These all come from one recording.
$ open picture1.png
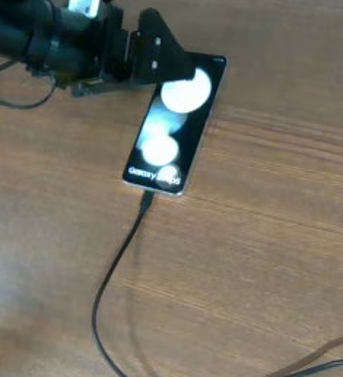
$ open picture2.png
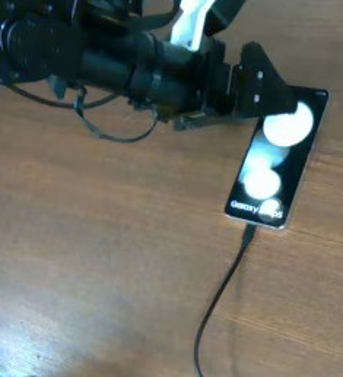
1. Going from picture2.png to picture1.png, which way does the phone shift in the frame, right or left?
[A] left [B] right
A
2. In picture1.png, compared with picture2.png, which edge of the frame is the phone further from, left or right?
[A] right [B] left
A
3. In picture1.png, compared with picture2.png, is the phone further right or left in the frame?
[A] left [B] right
A
